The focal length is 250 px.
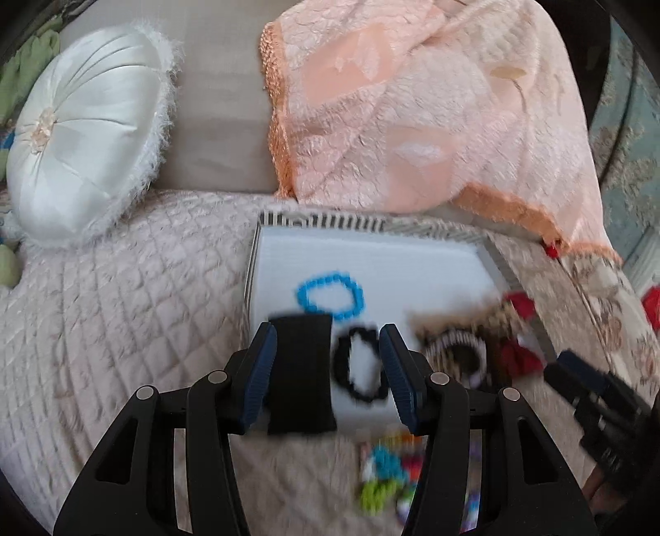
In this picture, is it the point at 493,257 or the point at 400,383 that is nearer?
the point at 400,383

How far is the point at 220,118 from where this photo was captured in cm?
31.9

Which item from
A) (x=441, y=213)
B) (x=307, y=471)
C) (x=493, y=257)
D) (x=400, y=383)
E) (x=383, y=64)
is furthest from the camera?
(x=441, y=213)

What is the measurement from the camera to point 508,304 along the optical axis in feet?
0.728

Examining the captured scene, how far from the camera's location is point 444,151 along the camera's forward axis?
315mm

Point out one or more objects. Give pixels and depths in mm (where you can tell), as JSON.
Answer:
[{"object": "blue bead bracelet", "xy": [330, 295]}, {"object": "white round cushion", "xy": [83, 132]}, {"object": "black scrunchie", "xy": [363, 367], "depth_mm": 204}]

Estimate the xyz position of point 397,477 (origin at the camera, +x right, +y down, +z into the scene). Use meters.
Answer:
(0.049, 0.144, 0.129)

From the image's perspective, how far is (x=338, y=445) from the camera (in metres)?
0.156

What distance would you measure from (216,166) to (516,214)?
55.1cm

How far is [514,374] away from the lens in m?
0.197

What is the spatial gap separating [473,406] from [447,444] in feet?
0.077

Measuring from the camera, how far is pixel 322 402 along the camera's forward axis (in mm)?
146

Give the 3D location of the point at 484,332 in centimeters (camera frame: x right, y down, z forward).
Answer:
(15.9, 6.2, 21.4)

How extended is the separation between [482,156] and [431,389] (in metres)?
0.380

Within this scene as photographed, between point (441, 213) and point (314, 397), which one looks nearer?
point (314, 397)

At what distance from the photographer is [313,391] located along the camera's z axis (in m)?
0.147

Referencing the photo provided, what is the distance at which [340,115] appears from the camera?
0.297 m

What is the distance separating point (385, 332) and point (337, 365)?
0.340ft
